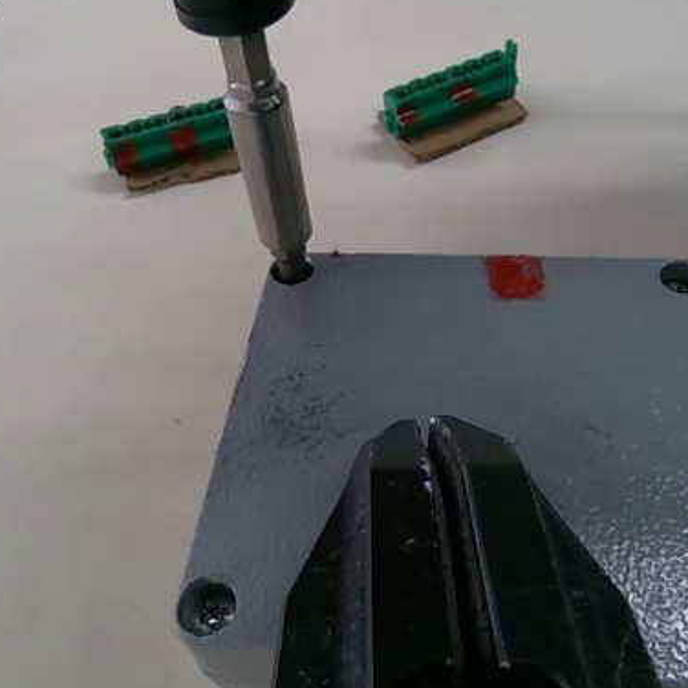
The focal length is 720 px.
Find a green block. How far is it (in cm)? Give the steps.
Pixel: (438, 97)
Endpoints: (385, 119), (514, 67)
Apparent size = √((514 − 385)² + (119 − 67)²) = 139 px
Real size ≈ 4.6 cm
Distance = focal length × real size ÷ apparent size = 720 × 4.6 ÷ 139 = 23.8 cm
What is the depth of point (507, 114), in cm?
24.1
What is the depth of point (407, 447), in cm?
9.5
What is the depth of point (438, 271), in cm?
12.5
